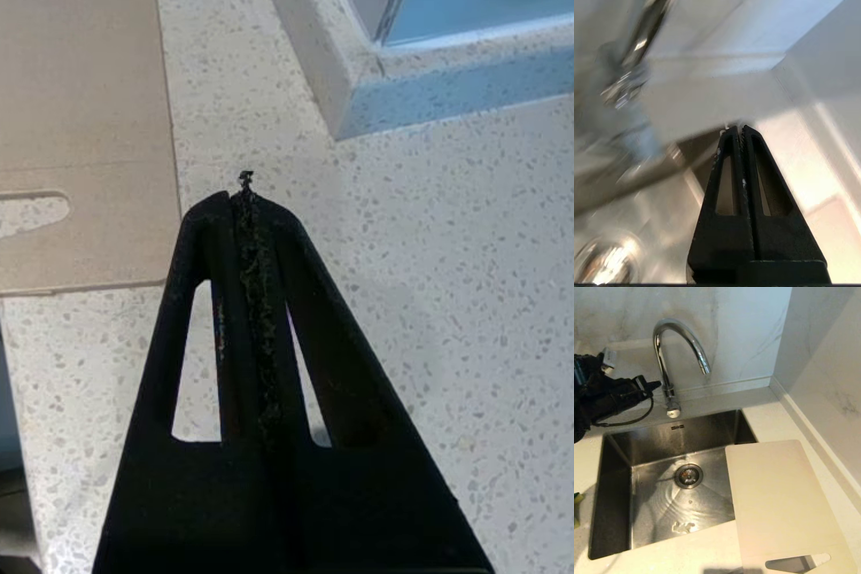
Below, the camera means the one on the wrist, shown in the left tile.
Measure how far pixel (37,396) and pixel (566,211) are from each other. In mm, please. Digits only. 265
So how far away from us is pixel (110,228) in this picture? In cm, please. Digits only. 32.1
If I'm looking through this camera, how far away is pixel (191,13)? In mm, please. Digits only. 388
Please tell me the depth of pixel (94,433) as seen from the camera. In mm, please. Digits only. 284
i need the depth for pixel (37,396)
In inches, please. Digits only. 11.3
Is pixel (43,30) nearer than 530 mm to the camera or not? Yep
